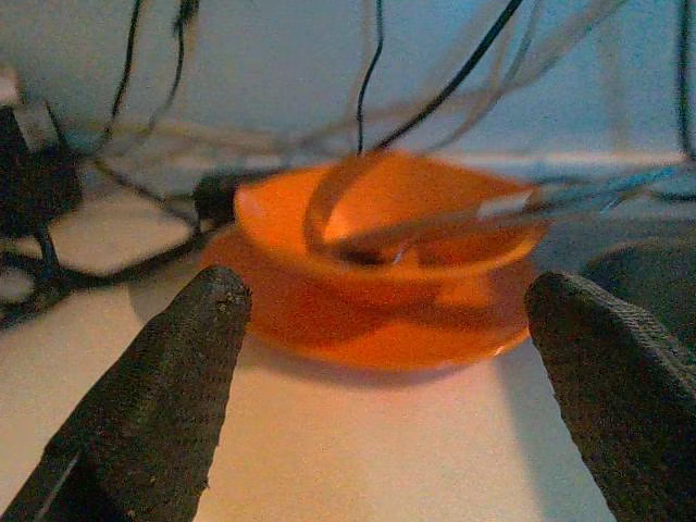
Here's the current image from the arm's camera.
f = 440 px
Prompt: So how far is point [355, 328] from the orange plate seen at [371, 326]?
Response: 10 mm.

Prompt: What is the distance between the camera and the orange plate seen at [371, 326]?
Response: 266 mm.

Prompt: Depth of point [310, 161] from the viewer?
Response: 435 mm.

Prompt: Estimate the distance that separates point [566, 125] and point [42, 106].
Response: 482 mm.

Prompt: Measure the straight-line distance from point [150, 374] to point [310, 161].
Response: 388 mm.

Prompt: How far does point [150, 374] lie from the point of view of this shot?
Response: 65 mm.

